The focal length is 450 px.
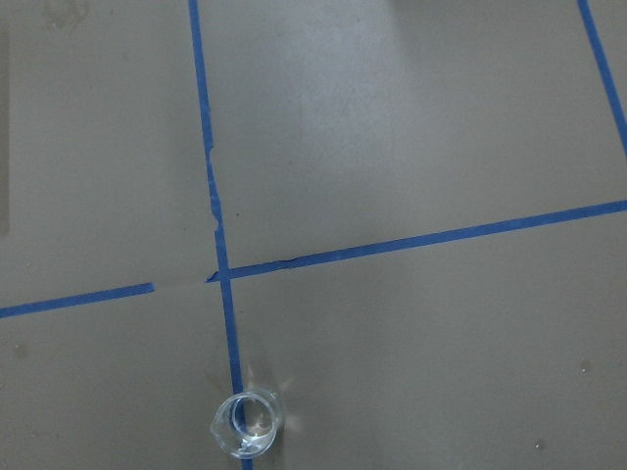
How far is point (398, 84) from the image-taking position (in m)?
0.458

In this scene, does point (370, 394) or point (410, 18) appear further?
point (410, 18)

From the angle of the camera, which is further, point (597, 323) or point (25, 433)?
point (25, 433)

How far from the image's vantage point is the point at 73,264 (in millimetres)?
454

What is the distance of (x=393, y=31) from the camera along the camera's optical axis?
1.539 feet

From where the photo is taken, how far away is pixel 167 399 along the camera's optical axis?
0.423 meters

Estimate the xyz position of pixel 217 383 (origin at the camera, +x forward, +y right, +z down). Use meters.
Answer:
(0.421, -0.091, 0.140)

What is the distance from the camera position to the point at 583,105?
17.25 inches

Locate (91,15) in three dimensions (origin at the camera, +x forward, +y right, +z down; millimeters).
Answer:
(504, -249, -244)

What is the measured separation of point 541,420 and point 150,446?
35.0 cm

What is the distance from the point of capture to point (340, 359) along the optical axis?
0.415 meters

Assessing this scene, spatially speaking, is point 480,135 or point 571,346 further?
point 480,135

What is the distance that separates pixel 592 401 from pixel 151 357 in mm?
399

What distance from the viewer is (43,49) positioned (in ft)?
1.645

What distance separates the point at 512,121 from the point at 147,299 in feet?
1.298

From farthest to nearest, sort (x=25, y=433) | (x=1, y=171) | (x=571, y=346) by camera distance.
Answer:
(x=1, y=171) > (x=25, y=433) > (x=571, y=346)

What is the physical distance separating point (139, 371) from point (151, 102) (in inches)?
10.80

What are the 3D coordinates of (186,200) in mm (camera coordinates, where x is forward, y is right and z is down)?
(456, -129, -33)

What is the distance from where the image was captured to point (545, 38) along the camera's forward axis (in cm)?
45.3

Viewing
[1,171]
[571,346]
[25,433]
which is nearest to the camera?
[571,346]

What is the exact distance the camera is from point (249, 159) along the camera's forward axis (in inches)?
18.04

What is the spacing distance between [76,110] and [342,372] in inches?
15.28

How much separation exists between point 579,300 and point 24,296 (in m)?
0.531
